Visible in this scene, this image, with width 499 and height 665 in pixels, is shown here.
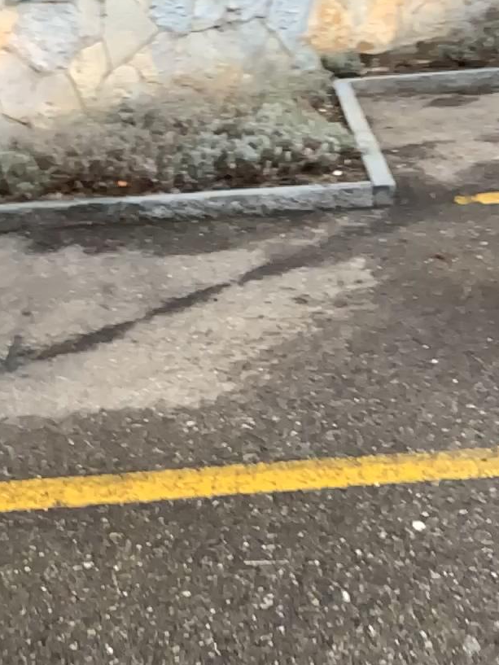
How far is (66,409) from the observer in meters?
3.42

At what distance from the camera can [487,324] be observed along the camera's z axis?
379 cm

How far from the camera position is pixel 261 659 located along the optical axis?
232 centimetres

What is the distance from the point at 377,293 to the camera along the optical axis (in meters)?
4.11

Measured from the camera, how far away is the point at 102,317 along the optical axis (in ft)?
13.3

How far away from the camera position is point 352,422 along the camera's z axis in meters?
3.24
